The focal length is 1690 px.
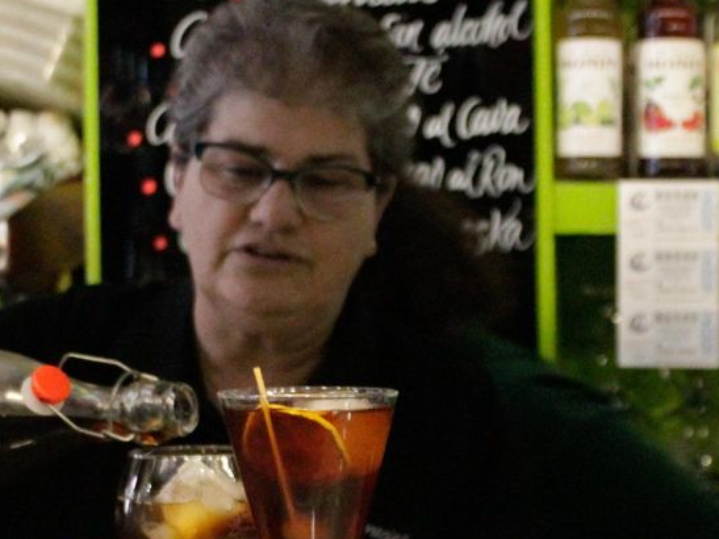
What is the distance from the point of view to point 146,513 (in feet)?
3.45

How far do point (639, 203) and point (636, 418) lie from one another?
379 mm

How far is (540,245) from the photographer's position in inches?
90.2

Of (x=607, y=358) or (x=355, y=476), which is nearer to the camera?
(x=355, y=476)

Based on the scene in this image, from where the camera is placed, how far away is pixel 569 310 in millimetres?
2597

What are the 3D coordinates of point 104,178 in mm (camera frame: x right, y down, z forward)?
(-358, -128, 2368)

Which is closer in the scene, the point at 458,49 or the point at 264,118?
the point at 264,118

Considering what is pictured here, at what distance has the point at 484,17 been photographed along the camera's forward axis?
2.34m

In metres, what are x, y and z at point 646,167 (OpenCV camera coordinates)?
(0.38, -0.13, 2.27)

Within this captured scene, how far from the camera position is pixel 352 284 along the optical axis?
1.98 meters

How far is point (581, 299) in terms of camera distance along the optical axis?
259 cm

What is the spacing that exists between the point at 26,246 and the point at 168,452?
151 centimetres

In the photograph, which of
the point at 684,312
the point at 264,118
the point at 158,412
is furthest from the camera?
the point at 684,312

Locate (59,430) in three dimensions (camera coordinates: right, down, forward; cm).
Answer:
(-22, 12, 125)

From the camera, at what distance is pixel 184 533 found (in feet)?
3.42

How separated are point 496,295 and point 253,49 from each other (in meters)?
0.54

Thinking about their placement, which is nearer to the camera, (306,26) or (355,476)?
(355,476)

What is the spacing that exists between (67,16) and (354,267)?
3.74 feet

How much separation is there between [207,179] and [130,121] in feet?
2.13

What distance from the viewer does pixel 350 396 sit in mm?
879

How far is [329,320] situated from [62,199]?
0.96 metres

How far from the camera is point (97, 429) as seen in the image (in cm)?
120

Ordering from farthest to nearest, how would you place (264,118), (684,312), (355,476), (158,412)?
(684,312) → (264,118) → (158,412) → (355,476)
